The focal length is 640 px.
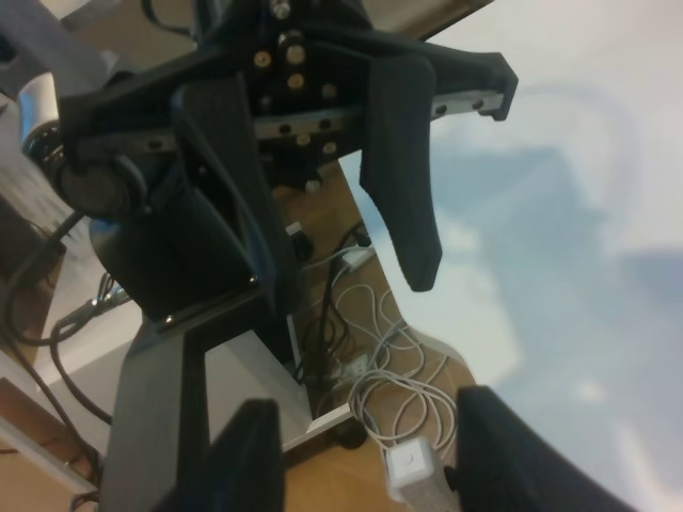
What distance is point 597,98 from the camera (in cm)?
52.6

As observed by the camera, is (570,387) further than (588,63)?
No

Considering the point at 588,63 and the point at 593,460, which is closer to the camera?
the point at 593,460

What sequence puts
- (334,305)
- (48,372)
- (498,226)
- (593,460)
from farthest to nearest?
1. (334,305)
2. (48,372)
3. (498,226)
4. (593,460)

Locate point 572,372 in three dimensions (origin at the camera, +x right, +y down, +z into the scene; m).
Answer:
(0.125, 0.060, 0.347)

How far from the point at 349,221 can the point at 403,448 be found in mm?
1105

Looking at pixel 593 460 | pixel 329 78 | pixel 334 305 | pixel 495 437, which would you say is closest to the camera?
pixel 495 437

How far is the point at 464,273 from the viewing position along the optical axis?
0.444 meters

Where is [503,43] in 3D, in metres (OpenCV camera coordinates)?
(0.172, -0.227, 0.680)

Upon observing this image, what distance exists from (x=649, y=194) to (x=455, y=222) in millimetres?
133

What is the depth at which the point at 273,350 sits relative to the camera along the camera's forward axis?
59.43 inches

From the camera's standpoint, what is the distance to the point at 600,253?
1.317ft

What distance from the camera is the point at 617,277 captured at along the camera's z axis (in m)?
0.382

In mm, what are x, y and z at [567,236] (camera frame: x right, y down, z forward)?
(150, -16, 425)

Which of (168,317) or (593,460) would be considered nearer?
(593,460)

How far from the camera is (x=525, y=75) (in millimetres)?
609

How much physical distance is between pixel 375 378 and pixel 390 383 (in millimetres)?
47

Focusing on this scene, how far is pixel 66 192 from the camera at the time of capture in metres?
0.450

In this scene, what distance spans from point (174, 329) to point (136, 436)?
0.104 metres

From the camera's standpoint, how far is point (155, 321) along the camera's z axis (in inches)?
20.97

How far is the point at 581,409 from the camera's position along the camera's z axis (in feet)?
1.078

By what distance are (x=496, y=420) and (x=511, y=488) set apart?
0.014 meters

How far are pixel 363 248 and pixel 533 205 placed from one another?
1.545 m
